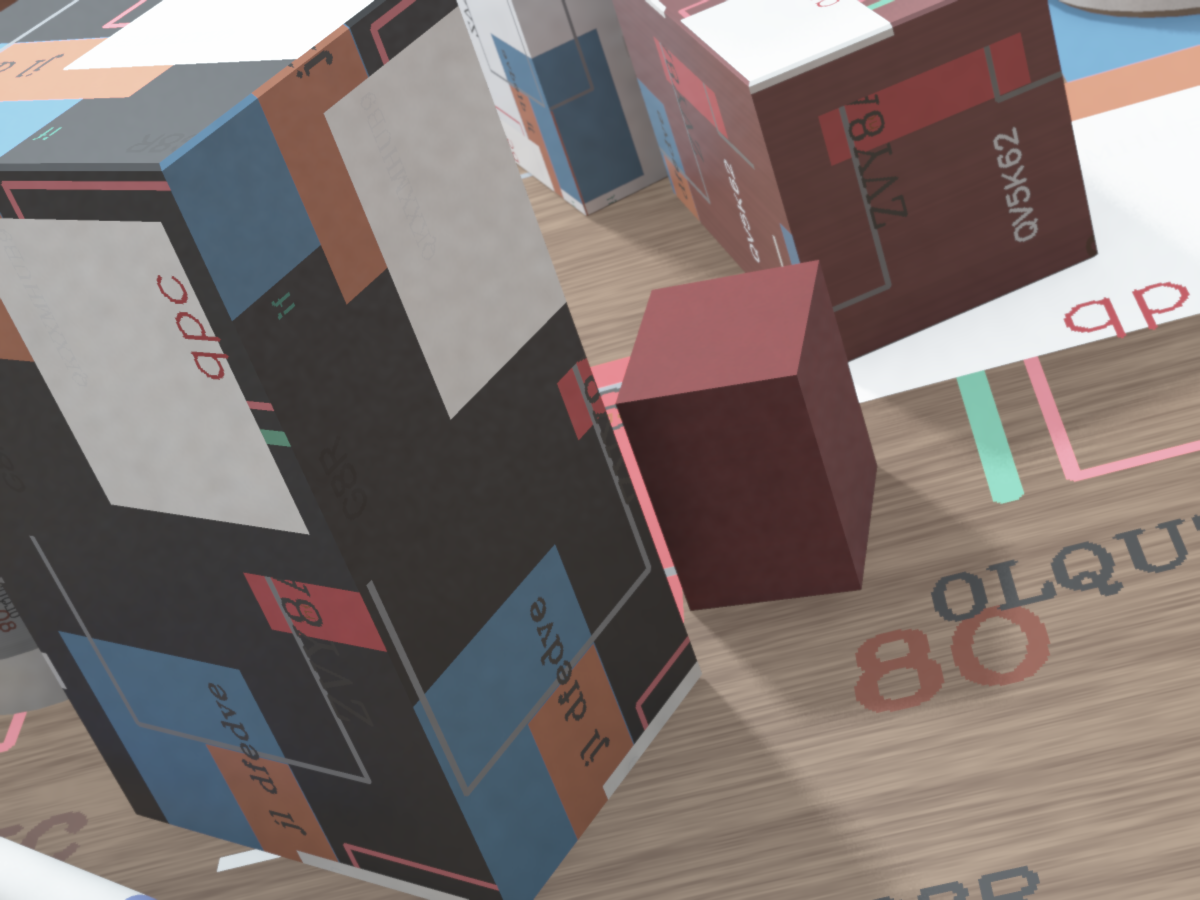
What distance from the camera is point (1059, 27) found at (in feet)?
1.869

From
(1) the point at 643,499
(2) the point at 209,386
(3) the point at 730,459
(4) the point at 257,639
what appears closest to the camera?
(2) the point at 209,386

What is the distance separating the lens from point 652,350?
1.256ft

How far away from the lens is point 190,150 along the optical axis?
0.267 m

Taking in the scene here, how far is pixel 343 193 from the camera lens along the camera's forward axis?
0.955 feet

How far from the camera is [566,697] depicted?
34.4cm

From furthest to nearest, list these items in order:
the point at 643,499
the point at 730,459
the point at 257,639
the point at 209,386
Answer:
the point at 643,499, the point at 730,459, the point at 257,639, the point at 209,386

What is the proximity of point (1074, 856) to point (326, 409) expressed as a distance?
135mm

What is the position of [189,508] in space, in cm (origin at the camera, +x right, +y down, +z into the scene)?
(-6.4, 0.9, 31.3)

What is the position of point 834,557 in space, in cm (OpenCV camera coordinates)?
(4.5, 2.0, 38.2)

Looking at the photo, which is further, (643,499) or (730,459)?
(643,499)

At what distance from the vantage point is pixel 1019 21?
0.427m

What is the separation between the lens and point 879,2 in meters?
0.431

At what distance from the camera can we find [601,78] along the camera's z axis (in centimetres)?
54.6

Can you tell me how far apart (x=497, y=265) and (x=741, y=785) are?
0.102 m

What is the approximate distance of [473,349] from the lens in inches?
12.49

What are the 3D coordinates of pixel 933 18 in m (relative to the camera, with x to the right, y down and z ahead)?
(0.070, -0.091, 0.422)

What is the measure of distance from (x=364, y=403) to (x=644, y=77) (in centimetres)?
25.0

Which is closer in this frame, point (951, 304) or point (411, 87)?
point (411, 87)

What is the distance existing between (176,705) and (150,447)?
0.221 ft

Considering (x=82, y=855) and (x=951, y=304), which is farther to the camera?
(x=951, y=304)

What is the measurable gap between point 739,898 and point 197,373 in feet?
0.405

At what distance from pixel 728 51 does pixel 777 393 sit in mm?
105
